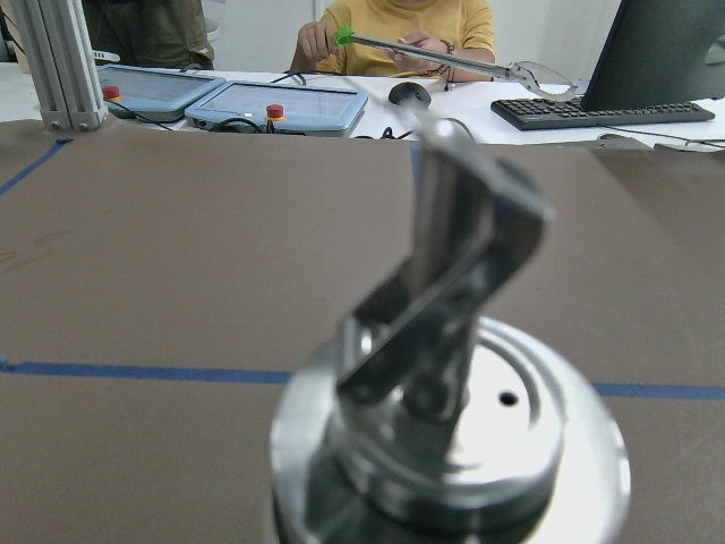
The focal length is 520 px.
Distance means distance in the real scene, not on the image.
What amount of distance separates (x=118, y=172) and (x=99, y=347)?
0.27 m

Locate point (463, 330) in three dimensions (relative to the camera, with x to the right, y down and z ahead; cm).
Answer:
(2.6, 1.6, 13.6)

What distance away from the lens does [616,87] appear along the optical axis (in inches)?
29.31

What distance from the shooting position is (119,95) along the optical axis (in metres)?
0.97

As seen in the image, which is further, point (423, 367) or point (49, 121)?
point (49, 121)

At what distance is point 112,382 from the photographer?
1.001 feet

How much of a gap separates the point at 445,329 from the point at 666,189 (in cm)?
53.0

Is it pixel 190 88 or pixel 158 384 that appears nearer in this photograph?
pixel 158 384

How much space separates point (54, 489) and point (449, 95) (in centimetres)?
108.7

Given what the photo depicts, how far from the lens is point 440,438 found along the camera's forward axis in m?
0.15

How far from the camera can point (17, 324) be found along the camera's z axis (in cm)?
34.3

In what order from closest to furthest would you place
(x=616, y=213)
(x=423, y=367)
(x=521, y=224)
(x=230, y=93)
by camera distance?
1. (x=521, y=224)
2. (x=423, y=367)
3. (x=616, y=213)
4. (x=230, y=93)

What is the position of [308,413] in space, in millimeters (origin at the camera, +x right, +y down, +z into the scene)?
(-18, 47, 171)

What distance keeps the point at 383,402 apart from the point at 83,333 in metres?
0.27

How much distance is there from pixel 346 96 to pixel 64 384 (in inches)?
33.22

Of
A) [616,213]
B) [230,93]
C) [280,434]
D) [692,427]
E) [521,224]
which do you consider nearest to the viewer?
[521,224]

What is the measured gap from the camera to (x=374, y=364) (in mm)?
143

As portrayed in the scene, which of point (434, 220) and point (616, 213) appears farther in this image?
point (616, 213)

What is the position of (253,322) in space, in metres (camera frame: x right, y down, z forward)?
(-0.075, 0.035, 0.354)

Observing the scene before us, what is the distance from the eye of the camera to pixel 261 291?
383mm

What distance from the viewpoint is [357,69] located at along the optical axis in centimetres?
135.1

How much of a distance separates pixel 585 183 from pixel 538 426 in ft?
1.56

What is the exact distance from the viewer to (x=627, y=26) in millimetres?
694
